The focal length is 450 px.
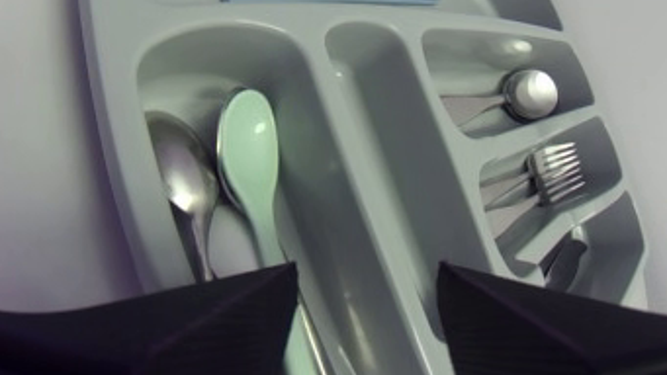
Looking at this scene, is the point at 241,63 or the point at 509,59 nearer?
the point at 241,63

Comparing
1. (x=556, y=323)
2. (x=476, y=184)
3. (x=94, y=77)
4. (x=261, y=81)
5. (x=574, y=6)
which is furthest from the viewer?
(x=574, y=6)

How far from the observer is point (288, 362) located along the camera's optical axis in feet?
0.471

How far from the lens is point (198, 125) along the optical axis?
0.499 feet

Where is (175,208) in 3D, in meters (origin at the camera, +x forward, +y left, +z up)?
(0.134, 0.050, -0.007)

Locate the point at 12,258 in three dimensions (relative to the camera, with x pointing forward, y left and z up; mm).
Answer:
(103, 93, -22)

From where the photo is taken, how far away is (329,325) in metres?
0.158

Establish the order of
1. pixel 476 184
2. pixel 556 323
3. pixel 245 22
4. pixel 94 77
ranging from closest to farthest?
pixel 556 323 < pixel 94 77 < pixel 245 22 < pixel 476 184

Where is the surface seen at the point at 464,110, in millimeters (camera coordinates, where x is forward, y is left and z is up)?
(268, -82, 48)

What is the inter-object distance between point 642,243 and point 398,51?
0.923ft

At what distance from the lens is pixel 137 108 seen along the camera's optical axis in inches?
4.24

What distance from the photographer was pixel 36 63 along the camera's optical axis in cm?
11.9

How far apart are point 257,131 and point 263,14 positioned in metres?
0.039

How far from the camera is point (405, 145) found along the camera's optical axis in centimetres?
18.0

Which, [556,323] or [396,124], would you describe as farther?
[396,124]

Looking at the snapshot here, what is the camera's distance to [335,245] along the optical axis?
0.492ft

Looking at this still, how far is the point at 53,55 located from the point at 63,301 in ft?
0.261

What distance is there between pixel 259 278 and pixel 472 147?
11.5 cm

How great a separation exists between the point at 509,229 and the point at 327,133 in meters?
0.162

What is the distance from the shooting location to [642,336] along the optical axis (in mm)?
54

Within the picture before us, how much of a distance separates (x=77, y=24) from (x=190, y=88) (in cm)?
5.0

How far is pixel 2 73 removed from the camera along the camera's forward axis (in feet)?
0.363

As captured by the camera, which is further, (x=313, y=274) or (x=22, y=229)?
(x=313, y=274)
